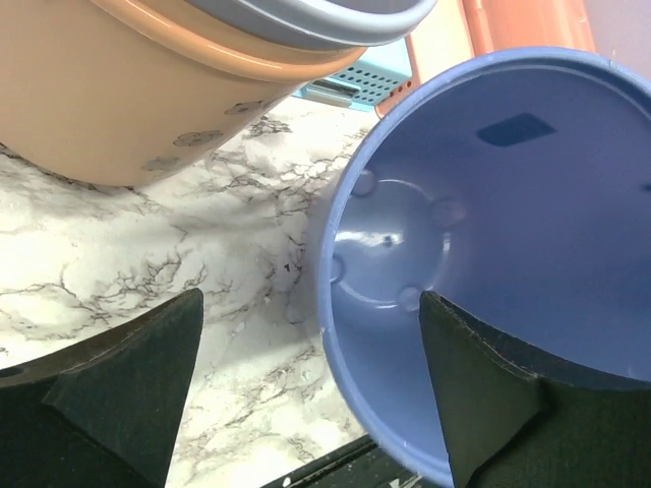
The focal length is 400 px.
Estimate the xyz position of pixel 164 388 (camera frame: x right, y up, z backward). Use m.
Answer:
(-0.047, -0.040, -0.113)

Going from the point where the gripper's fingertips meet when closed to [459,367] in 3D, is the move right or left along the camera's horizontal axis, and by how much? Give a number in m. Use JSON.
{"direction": "right", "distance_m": 0.041}

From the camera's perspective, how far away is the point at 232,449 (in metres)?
0.370

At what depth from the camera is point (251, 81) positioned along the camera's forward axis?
0.609ft

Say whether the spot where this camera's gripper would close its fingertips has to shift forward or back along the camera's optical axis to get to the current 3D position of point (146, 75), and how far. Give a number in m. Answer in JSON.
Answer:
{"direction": "forward", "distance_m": 0.025}

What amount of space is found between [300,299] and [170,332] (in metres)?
0.338

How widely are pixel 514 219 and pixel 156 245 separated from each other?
31.2 cm

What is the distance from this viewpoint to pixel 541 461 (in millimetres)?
66

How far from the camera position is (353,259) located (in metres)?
0.382

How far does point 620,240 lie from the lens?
0.276 meters

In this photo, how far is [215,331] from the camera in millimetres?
380

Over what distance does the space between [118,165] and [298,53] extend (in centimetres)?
17.1

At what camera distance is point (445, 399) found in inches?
4.61

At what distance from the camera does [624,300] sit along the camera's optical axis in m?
0.276

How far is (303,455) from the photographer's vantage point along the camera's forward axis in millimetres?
418

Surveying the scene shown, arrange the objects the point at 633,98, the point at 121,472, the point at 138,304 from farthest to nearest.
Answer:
1. the point at 138,304
2. the point at 633,98
3. the point at 121,472

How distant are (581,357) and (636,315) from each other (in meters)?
0.045

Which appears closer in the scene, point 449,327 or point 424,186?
point 449,327

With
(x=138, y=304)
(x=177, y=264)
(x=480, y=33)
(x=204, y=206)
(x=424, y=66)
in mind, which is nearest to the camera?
(x=138, y=304)

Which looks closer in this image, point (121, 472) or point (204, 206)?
point (121, 472)

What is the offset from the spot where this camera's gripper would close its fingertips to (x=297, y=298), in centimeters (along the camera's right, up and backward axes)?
(-2.9, -3.7, -30.1)

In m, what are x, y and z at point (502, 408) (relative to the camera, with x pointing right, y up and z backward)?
(0.034, -0.032, -0.078)

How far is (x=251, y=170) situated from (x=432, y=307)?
0.350 metres

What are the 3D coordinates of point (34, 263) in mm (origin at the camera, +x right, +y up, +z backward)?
(-222, -11, -297)

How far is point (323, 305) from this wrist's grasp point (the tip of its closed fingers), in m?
0.049

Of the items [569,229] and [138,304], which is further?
[138,304]

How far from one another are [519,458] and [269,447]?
37.2 centimetres
